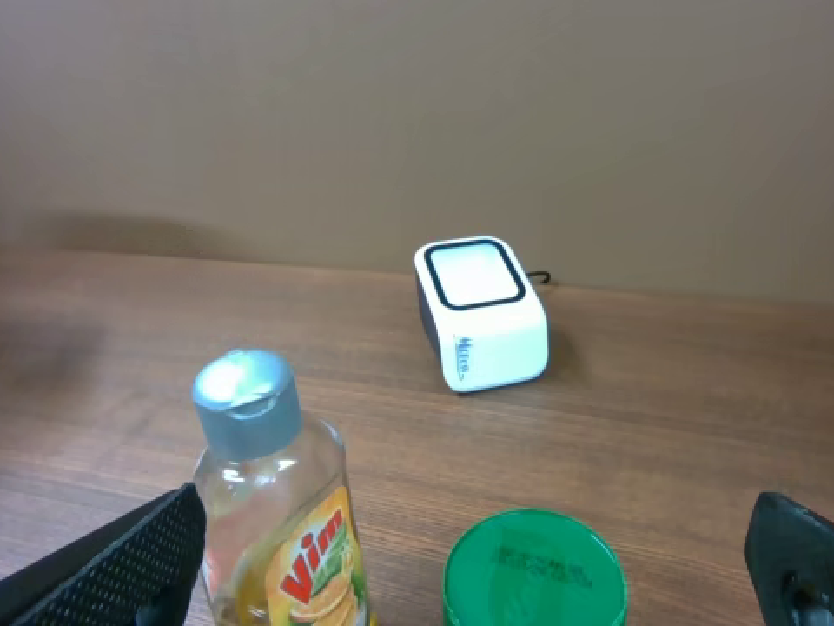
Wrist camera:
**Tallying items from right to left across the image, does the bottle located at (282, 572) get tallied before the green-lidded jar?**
no

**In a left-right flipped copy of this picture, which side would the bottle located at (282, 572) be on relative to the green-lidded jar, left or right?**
right

